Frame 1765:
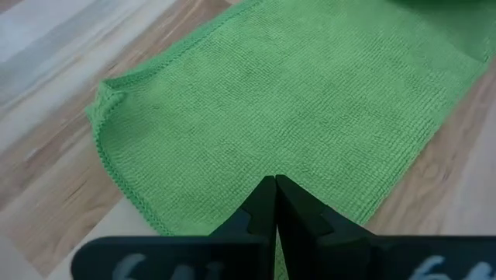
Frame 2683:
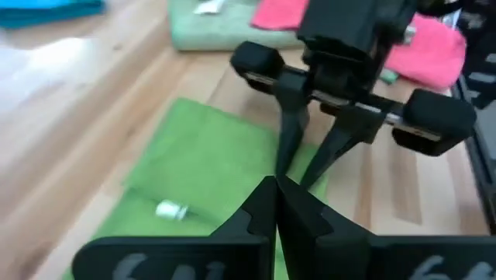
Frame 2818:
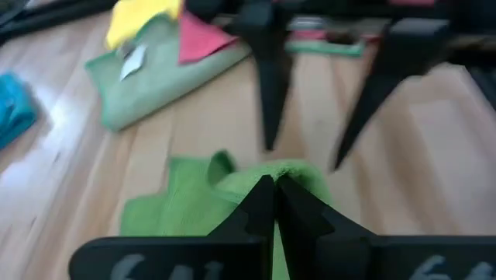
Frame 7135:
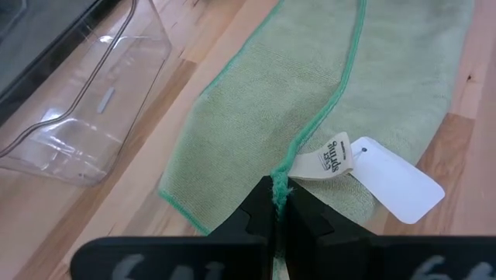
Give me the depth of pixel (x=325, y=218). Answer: 6.6 cm
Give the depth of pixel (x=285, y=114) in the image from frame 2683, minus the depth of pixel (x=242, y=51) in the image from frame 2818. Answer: -7.5 cm
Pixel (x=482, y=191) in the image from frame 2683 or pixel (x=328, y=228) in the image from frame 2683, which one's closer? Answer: Pixel (x=328, y=228) in the image from frame 2683
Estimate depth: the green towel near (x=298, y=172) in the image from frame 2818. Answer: 12.0 cm
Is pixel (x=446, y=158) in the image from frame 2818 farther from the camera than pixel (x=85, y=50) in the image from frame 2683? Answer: No
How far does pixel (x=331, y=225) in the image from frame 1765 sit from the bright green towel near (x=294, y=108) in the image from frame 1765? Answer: 9.0 cm
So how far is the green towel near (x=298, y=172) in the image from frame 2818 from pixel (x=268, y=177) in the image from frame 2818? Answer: 2.4 cm
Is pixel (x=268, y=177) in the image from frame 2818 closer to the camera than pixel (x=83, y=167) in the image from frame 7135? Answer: Yes
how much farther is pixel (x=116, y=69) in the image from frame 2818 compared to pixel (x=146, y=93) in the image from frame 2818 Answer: 4.7 cm
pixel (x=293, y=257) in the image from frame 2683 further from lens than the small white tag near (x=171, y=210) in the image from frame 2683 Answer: No
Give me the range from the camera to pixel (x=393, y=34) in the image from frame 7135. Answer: 29.8 cm
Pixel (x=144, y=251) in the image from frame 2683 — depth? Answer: 3.5 cm
